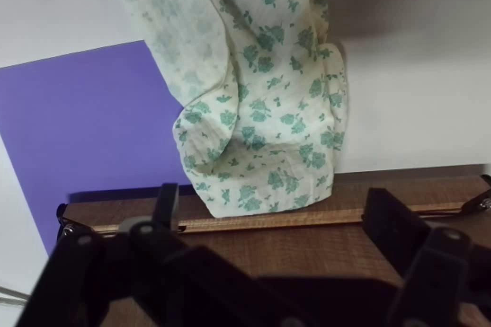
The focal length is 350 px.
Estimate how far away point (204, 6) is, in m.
0.263
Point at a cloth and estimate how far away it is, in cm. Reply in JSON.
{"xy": [251, 67], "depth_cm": 27.6}
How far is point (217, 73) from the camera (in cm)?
27.6
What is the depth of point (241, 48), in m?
0.271
